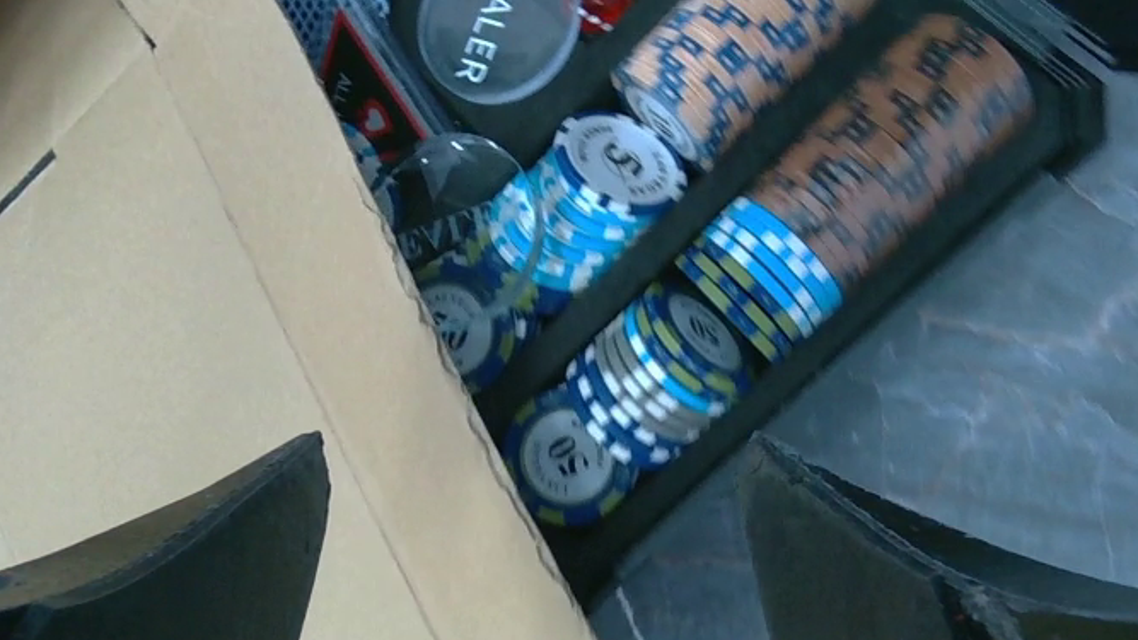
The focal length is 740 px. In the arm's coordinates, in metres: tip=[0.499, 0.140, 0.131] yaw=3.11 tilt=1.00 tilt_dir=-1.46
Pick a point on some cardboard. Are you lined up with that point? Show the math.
Cardboard: pixel (157, 314)
Where the gripper would land, going straight down: (583, 443)
Offset right in the picture ≈ -0.144 m
Offset up in the picture ≈ 0.042 m
Picture right, in the arm's axes = (cos(yaw), sin(yaw)) = (cos(3.11), sin(3.11)) = (-1.000, 0.032)
Picture up, in the arm's axes = (-sin(yaw), cos(yaw)) = (-0.032, -1.000)
Move = offset right × picture right + offset up × picture up = -0.144 × (-1.000, 0.032) + 0.042 × (-0.032, -1.000) = (0.143, -0.047) m
New position = tip + move = (0.499, 0.140) + (0.143, -0.047) = (0.642, 0.093) m
Length of the move = √(0.143² + (-0.047)²) = 0.151 m
Lined up (within 0.02 m)? 0.151 ≥ 0.02, so no
